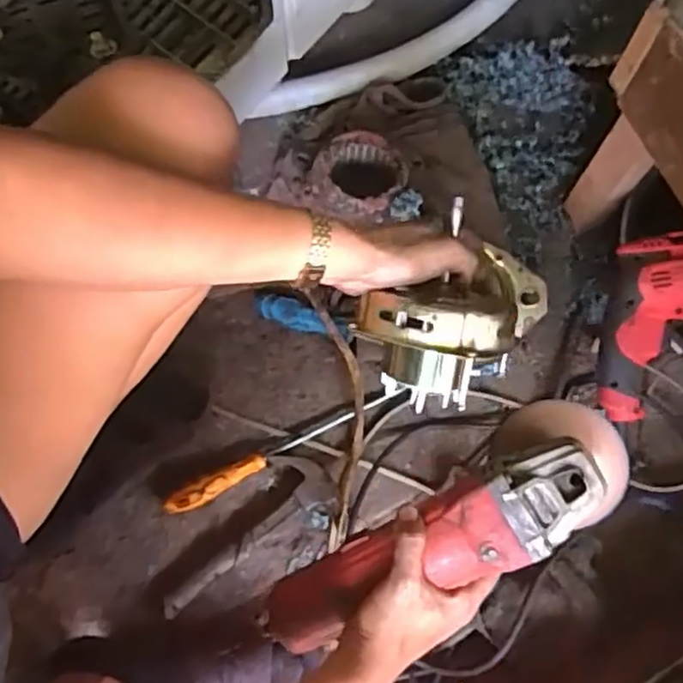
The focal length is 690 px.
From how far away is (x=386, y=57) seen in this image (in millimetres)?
812

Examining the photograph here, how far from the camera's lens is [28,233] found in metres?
0.356

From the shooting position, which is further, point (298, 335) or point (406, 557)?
point (298, 335)

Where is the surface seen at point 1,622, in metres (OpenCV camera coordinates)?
(-0.201, 0.166, 0.407)

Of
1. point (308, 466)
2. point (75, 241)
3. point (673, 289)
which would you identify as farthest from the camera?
point (308, 466)

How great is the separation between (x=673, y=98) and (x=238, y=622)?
59.2cm

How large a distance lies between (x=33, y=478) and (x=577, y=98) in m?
0.707

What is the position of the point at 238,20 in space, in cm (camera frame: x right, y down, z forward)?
(-11.7, -36.6, 78.3)

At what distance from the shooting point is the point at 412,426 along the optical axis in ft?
2.416

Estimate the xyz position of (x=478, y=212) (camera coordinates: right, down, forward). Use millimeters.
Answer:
(153, -144, 768)

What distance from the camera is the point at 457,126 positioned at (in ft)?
2.645

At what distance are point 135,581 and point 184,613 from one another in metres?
0.065

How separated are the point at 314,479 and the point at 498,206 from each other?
37.3 cm

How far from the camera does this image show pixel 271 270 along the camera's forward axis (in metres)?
0.436

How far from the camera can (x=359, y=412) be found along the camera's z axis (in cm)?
73.2

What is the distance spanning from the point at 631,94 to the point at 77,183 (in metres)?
0.436

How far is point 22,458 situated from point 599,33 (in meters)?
0.780

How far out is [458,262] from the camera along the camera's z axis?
0.468 m

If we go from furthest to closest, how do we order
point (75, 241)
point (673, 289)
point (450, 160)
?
point (450, 160) > point (673, 289) > point (75, 241)

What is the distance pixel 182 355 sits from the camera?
0.751 m

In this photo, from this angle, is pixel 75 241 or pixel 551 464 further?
pixel 551 464

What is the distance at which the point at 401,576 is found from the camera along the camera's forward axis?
45.4 cm

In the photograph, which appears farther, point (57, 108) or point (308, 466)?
point (308, 466)
